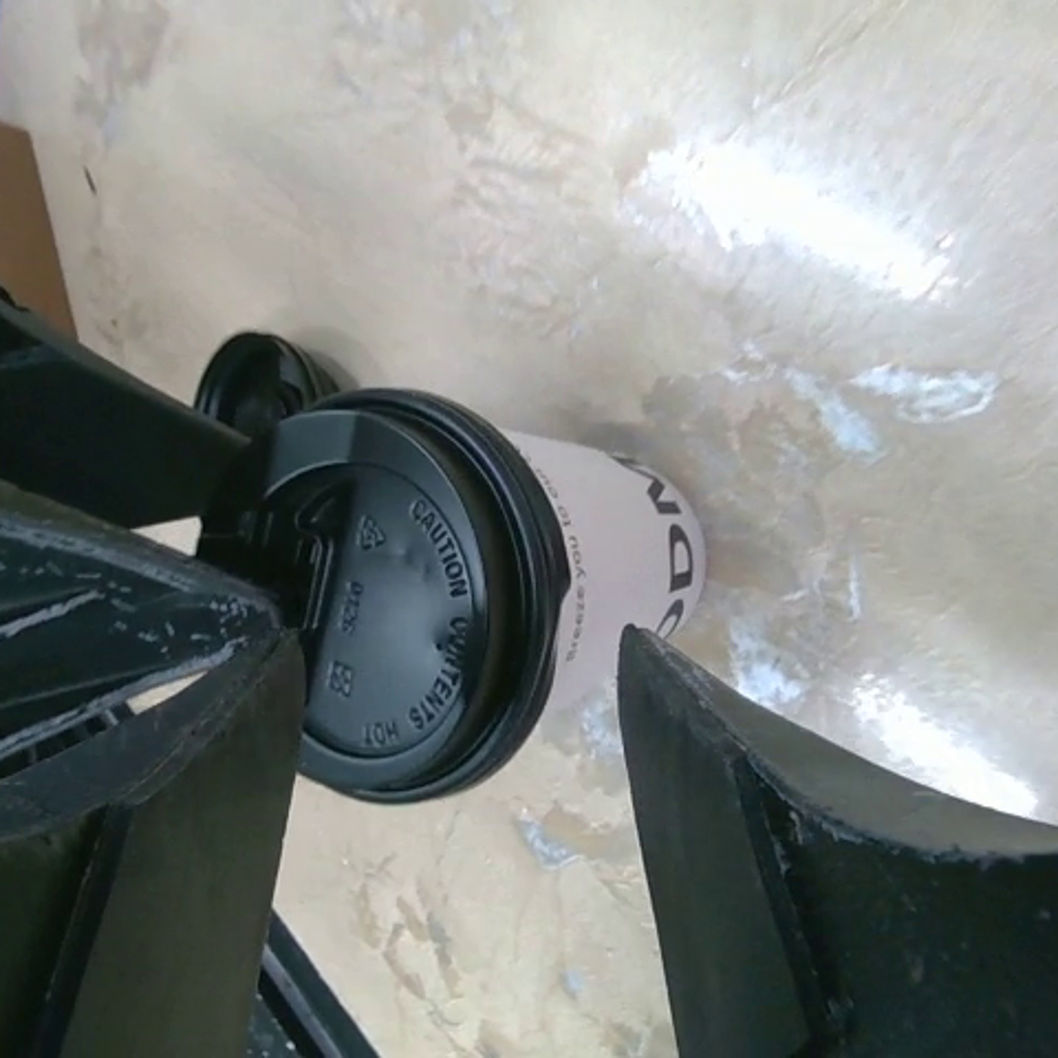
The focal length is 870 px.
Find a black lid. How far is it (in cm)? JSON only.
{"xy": [419, 583], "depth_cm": 16.8}
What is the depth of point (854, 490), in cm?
23.0
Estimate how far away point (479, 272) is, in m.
0.302
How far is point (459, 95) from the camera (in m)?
0.302
